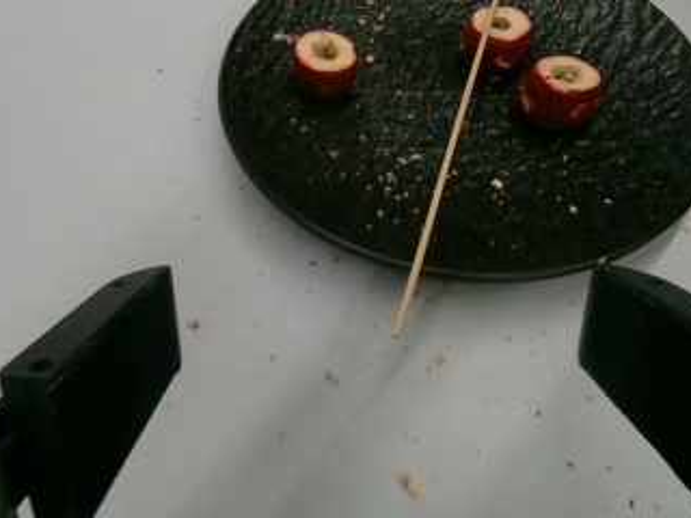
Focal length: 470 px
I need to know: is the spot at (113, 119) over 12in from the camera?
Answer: no
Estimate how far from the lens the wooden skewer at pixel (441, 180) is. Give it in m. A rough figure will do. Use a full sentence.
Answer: In camera coordinates, the wooden skewer at pixel (441, 180) has a depth of 0.17m.
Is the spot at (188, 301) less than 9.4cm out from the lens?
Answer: no
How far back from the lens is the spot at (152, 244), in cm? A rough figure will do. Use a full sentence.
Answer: The distance from the camera to the spot at (152, 244) is 19cm.
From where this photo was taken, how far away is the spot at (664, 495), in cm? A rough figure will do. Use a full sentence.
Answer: The spot at (664, 495) is at a depth of 14cm.
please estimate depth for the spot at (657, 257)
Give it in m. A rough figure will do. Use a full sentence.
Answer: In camera coordinates, the spot at (657, 257) has a depth of 0.18m.
